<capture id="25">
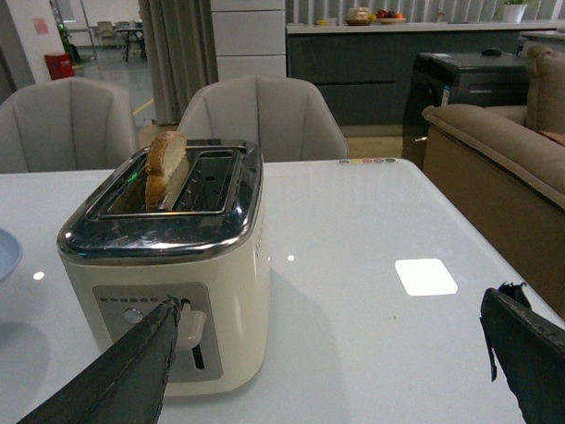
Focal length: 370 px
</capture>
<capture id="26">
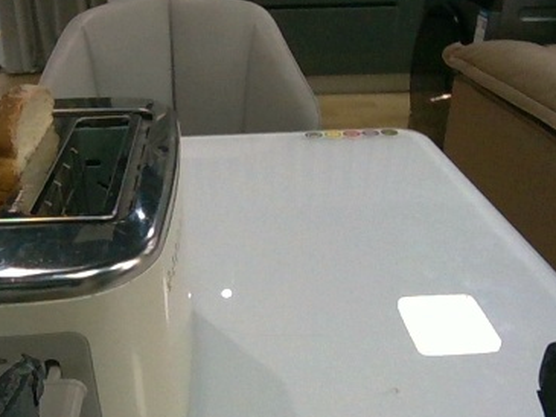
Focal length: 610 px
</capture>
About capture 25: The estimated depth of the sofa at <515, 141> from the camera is 123.0 centimetres.
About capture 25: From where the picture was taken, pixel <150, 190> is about 33.2 centimetres away.
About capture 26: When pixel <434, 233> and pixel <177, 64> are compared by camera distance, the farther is pixel <177, 64>.
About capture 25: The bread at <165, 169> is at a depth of 34.1 centimetres.
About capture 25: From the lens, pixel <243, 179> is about 35.2 centimetres away.
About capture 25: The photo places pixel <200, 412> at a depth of 34.7 centimetres.
